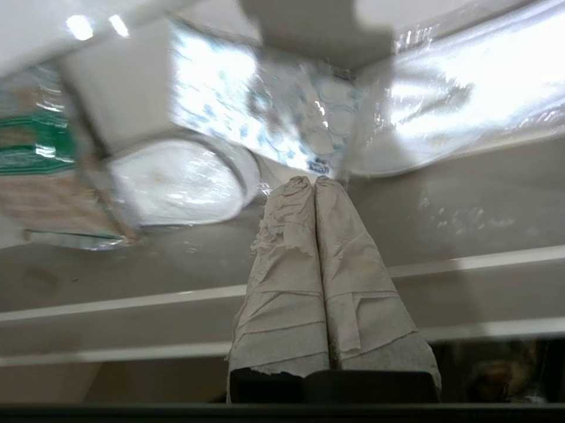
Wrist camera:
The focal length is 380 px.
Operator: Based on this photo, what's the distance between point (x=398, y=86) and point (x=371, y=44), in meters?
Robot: 0.050 meters
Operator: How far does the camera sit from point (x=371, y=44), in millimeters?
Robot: 358 millimeters
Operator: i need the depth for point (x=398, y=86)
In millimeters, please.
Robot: 345 millimeters
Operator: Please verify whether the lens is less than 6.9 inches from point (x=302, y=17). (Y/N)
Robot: N
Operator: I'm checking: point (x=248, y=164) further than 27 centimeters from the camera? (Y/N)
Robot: Y
